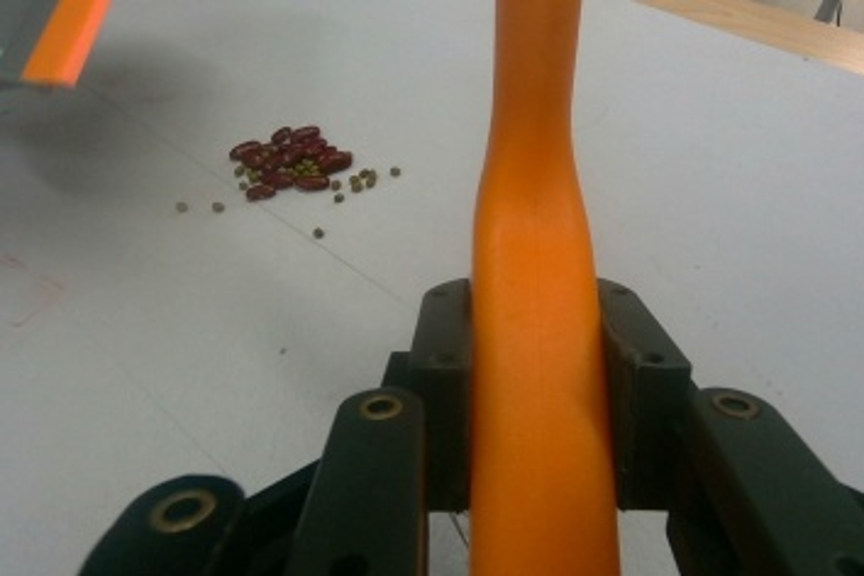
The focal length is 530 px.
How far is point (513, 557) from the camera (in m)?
0.07
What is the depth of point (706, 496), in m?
0.07
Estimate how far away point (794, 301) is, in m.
0.22
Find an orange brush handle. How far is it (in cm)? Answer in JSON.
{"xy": [545, 533], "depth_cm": 7.2}
